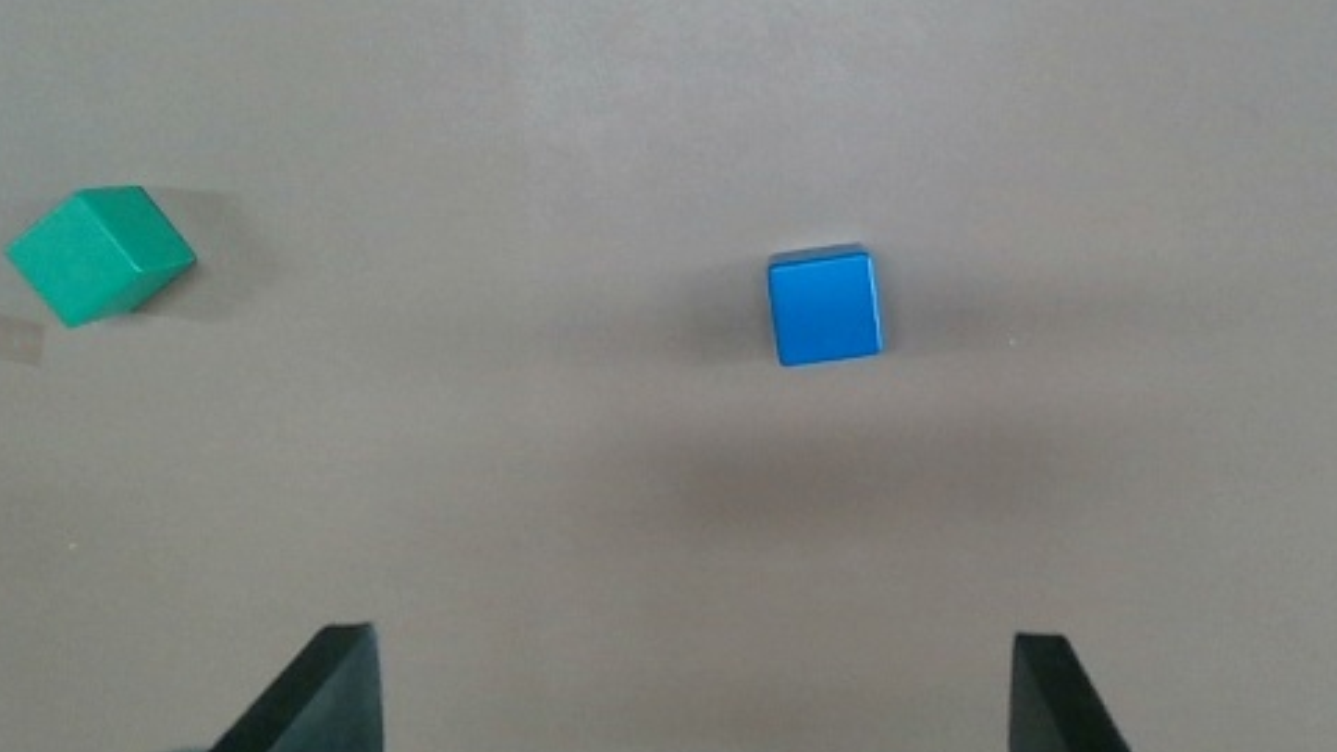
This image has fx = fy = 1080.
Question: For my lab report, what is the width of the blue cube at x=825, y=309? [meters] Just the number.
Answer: 0.054

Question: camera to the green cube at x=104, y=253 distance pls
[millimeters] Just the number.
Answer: 505

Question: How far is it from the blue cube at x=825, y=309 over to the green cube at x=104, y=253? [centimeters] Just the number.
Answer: 34.3

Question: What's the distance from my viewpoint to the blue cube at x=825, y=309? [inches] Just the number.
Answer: 20.1

